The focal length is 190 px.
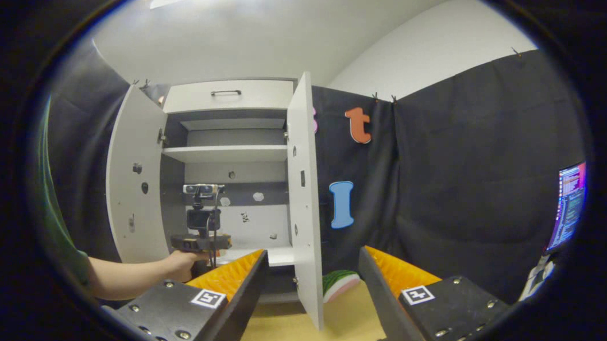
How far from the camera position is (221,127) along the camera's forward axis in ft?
2.588

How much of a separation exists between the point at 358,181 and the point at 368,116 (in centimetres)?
53.0

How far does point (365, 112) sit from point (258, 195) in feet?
3.141

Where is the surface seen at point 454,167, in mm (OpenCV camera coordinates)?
(865, -26, 799)

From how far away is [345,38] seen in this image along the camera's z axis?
1573mm

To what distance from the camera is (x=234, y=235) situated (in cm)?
78.0

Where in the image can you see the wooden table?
(310, 336)

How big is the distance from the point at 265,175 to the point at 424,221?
1006 millimetres

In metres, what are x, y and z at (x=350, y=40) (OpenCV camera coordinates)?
(0.530, -1.750, 1.610)

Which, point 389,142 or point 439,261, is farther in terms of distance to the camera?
point 389,142

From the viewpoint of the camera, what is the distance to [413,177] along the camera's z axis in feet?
3.515

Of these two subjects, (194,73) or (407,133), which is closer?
(407,133)

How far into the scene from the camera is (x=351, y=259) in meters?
1.048

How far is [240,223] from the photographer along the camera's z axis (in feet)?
2.614

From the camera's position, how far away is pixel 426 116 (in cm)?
99.6

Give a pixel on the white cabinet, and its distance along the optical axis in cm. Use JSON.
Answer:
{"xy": [227, 164], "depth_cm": 80.7}

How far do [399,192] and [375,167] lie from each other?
0.281 metres

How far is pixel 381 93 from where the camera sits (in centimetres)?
149.7

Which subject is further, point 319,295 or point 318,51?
point 318,51

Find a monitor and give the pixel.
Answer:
(569, 205)
